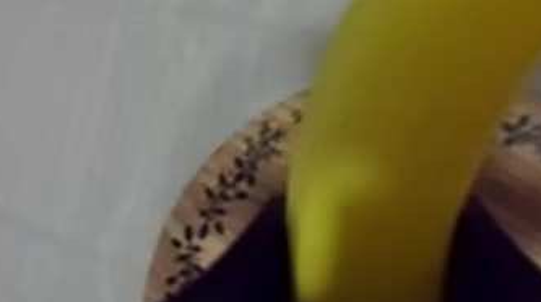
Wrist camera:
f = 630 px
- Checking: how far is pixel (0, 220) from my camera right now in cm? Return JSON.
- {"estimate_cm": 43.3}
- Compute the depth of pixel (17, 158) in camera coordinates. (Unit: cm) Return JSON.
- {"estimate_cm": 43.1}
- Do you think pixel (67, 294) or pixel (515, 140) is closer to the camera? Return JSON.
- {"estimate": "pixel (515, 140)"}
